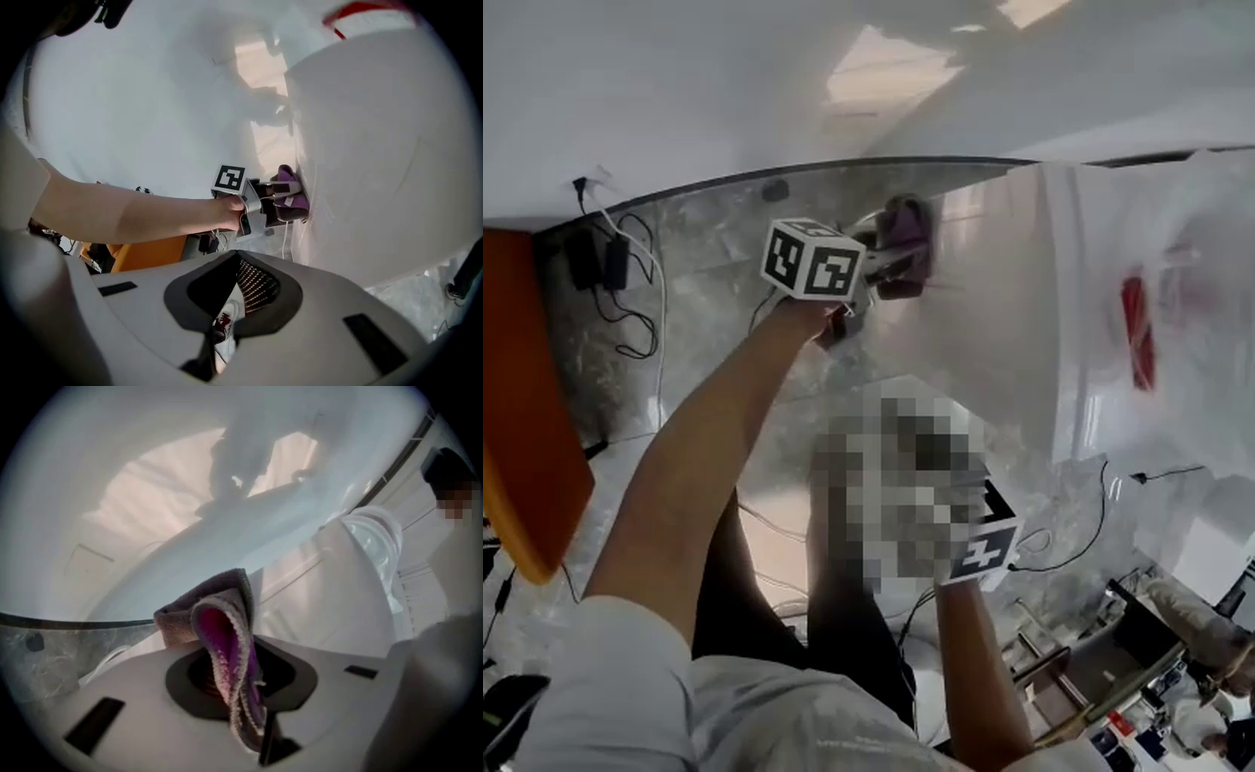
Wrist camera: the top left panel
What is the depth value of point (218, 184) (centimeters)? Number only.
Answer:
22.0
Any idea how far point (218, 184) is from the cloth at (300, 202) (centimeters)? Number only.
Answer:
17.8
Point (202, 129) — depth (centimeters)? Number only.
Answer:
38.3
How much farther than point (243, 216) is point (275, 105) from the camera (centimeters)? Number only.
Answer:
8.9
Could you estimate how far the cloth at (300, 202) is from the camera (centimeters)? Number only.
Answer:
23.1
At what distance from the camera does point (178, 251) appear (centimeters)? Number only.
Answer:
72.6
